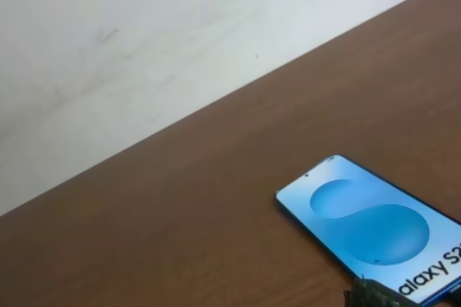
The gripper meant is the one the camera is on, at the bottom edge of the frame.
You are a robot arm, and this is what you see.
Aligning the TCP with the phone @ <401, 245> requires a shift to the right.
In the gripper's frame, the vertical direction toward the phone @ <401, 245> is down.
